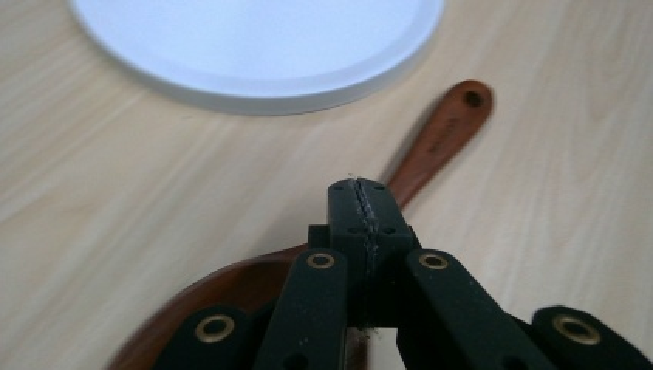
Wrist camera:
<question>Could you figure out which of the spot at column 170, row 232 and the spot at column 167, row 65 is farther away?</question>
<answer>spot at column 167, row 65</answer>
<question>Find the depth of the spot at column 249, row 104. Measure in cm. Digits only.</question>
<answer>15.1</answer>
<question>Find the distance between the spot at column 342, row 256 and the camera. Measure in cm. Digits only.</question>
<answer>7.4</answer>
